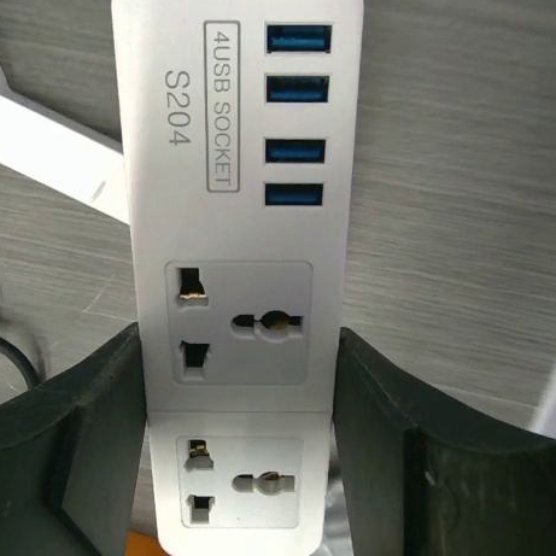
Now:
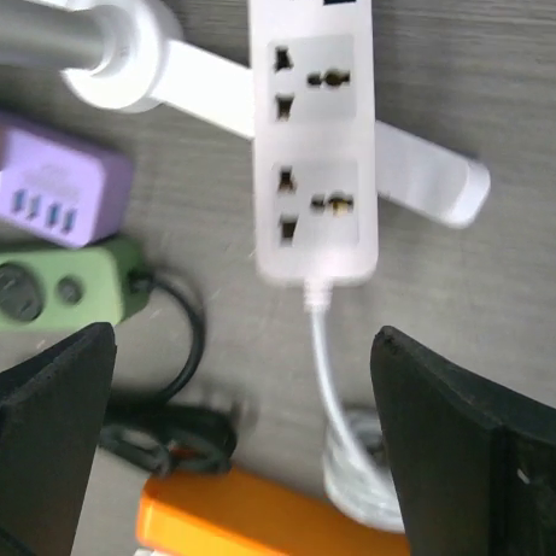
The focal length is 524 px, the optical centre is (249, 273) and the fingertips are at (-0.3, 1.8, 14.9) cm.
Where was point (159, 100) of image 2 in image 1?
out of view
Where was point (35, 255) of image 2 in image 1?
out of view
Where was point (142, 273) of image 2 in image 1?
out of view
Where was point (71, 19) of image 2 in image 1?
out of view
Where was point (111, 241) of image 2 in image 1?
out of view
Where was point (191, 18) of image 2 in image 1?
[14, 65]
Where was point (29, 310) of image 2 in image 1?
out of view
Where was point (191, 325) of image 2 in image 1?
[27, 376]
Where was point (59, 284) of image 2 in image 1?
out of view
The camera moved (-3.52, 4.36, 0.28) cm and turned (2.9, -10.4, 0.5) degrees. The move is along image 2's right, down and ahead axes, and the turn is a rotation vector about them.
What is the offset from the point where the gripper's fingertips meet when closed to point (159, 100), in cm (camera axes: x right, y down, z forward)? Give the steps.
Same point in image 1: out of view, so can't triangulate
Estimated depth ≈ 26.5 cm
Right of the camera = (x − centre x) × depth ÷ focal length = (159 − 249) × 26.5 ÷ 524 = -4.6 cm
Down from the camera = (y − centre y) × depth ÷ focal length = (100 − 273) × 26.5 ÷ 524 = -8.7 cm
From the fingertips = (right, down, depth) − fingertips = (-4.6, -8.7, 26.5) − (-0.3, 1.8, 14.9) = (-4.3, -10.5, 11.6) cm
Is that point where the fingertips would close? no
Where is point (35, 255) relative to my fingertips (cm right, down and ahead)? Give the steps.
Same point in image 1: out of view, so can't triangulate
Estimated depth ≈ 28.7 cm
Right of the camera = (x − centre x) × depth ÷ focal length = (35 − 249) × 28.7 ÷ 524 = -11.7 cm
Down from the camera = (y − centre y) × depth ÷ focal length = (255 − 273) × 28.7 ÷ 524 = -1.0 cm
From the fingertips = (right, down, depth) − fingertips = (-11.7, -1.0, 28.7) − (-0.3, 1.8, 14.9) = (-11.4, -2.8, 13.8) cm
Is that point where the fingertips would close? no
